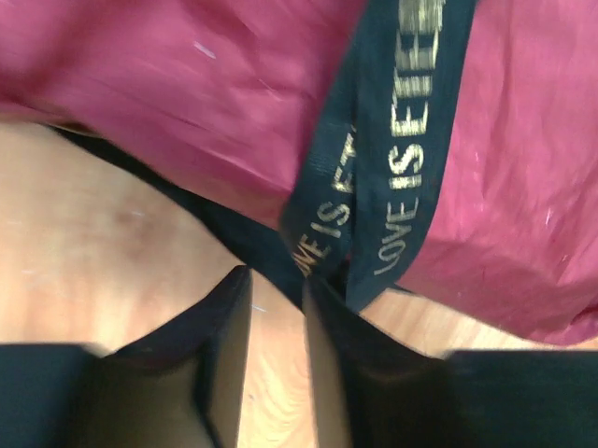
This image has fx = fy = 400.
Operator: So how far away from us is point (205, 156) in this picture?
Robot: 4.3 in
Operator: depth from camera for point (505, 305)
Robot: 6.7 in
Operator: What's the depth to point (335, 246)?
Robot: 4.8 in
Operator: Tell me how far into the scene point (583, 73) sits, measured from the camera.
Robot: 5.3 in
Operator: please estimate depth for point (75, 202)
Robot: 7.1 in
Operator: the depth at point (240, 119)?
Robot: 4.3 in
